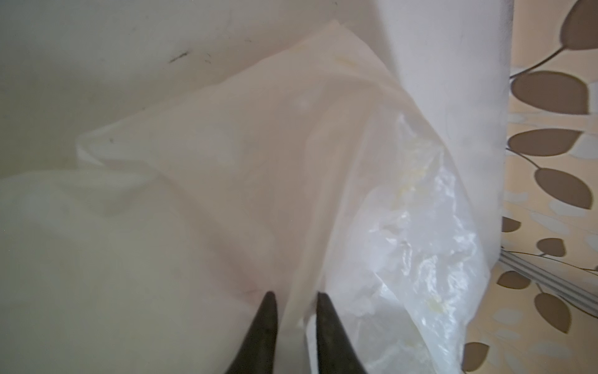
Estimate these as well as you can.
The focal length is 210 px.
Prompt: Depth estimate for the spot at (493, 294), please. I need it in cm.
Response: 71.1 cm.

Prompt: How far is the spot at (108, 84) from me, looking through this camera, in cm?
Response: 10.5 cm.

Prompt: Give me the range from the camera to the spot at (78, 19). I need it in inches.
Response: 3.7 in.

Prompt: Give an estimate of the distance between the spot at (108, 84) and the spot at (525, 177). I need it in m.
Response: 0.697 m.

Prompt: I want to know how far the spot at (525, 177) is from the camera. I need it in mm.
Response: 459 mm.

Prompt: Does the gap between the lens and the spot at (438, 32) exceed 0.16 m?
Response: Yes.

